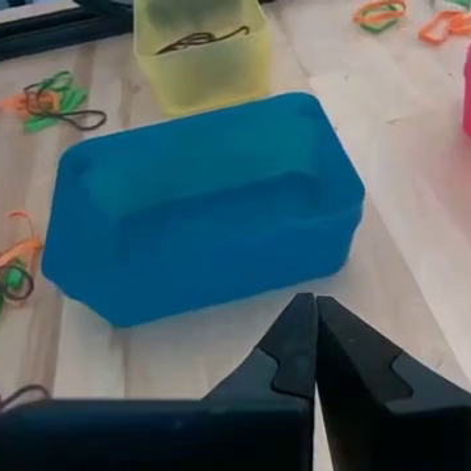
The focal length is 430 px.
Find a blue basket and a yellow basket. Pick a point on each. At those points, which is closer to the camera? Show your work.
Blue basket: pixel (207, 202), depth ≈ 34.4 cm
Yellow basket: pixel (211, 76), depth ≈ 40.4 cm
Comparison: 34.4 < 40.4
Answer: blue basket
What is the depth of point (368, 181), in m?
0.341
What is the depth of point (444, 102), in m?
0.395
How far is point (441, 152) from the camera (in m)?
0.353
